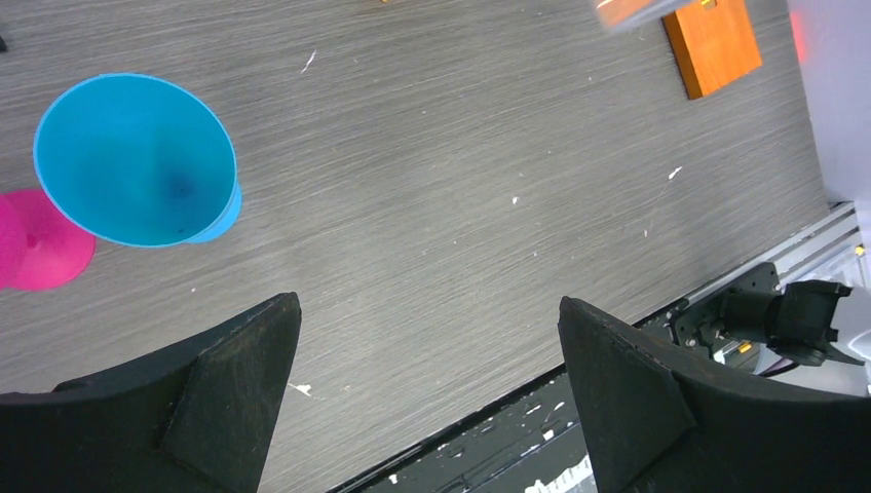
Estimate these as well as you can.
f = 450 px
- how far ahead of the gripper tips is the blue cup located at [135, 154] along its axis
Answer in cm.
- 14.1 centimetres
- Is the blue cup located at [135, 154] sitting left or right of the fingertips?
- Left
